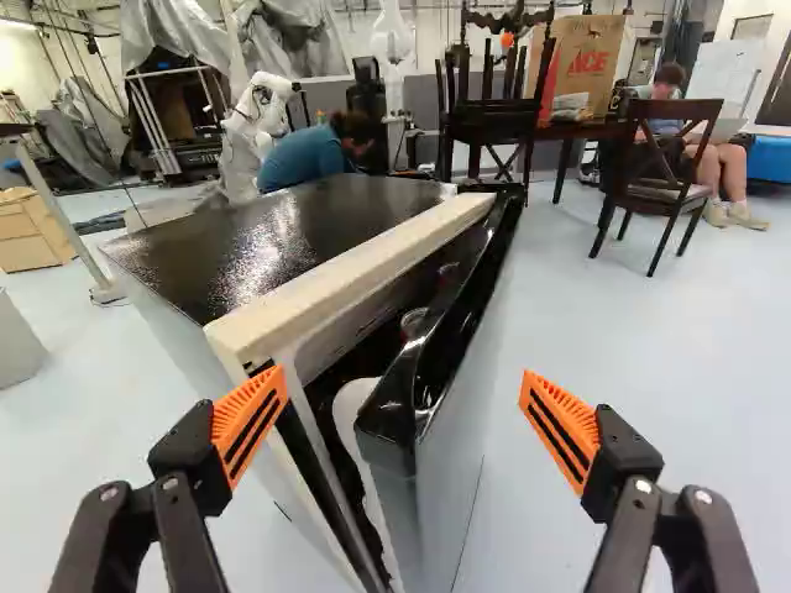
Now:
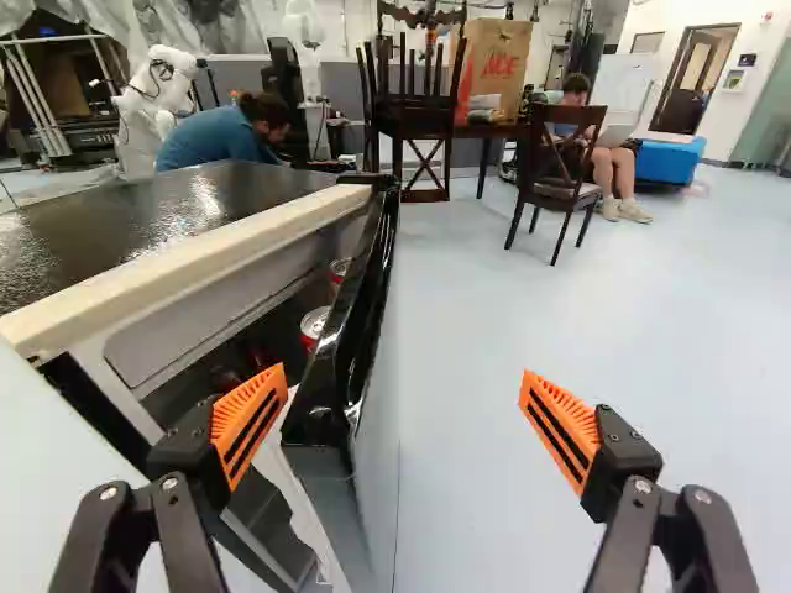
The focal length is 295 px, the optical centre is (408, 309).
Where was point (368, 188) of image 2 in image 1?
[493, 196]
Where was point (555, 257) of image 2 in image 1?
[653, 267]
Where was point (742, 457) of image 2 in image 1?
out of view
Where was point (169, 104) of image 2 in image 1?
[266, 126]
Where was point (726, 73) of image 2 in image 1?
out of view
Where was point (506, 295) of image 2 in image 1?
[595, 309]
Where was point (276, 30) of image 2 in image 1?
[356, 51]
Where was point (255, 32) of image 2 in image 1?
[338, 54]
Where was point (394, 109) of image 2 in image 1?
[474, 116]
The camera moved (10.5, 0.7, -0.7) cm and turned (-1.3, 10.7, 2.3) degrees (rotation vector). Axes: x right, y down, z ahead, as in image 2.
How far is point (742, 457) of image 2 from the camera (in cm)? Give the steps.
Same point in image 1: out of view, so can't triangulate
Depth by eye ≈ 92.0 cm
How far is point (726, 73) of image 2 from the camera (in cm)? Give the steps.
Same point in image 1: out of view, so can't triangulate
Depth by eye ≈ 423.3 cm
